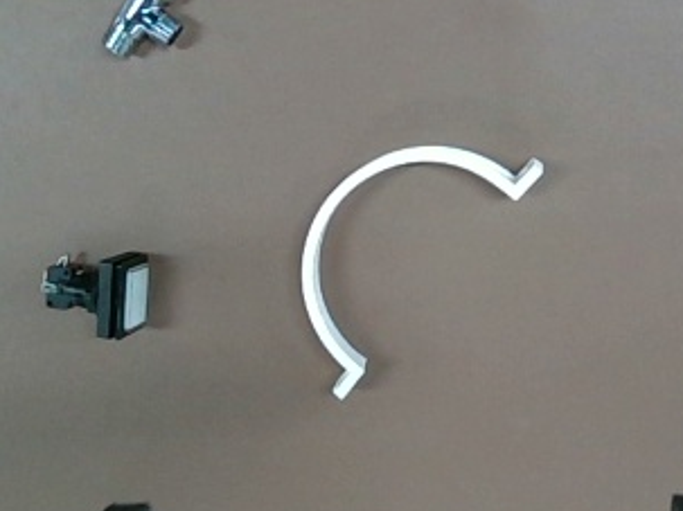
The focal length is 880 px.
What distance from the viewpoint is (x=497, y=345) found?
0.58 meters

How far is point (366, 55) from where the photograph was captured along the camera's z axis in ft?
1.80

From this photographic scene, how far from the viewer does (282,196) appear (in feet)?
1.89

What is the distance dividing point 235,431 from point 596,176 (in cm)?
29.4

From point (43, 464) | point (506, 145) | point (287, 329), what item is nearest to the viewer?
point (506, 145)

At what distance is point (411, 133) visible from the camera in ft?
1.82

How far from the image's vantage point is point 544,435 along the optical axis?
0.59 meters

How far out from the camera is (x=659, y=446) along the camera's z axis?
58.1cm

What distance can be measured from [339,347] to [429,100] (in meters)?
0.17

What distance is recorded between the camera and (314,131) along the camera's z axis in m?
0.56

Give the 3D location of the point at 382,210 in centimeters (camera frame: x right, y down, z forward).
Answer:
(2.7, -3.0, 56.9)

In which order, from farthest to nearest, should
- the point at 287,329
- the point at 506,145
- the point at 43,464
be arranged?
the point at 43,464 → the point at 287,329 → the point at 506,145

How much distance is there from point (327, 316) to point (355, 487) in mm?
124

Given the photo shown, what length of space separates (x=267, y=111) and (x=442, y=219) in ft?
0.43

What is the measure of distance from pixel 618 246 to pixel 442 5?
19.3 cm

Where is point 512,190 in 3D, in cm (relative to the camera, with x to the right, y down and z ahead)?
(10.7, -4.1, 53.5)

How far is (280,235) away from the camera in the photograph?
580mm

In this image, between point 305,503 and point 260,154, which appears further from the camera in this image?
point 305,503

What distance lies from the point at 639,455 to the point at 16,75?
478 mm

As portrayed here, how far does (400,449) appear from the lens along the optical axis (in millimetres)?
602

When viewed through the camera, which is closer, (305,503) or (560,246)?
(560,246)

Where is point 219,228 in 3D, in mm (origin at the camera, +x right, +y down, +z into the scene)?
(-77, -19, 584)

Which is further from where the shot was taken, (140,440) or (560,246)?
(140,440)
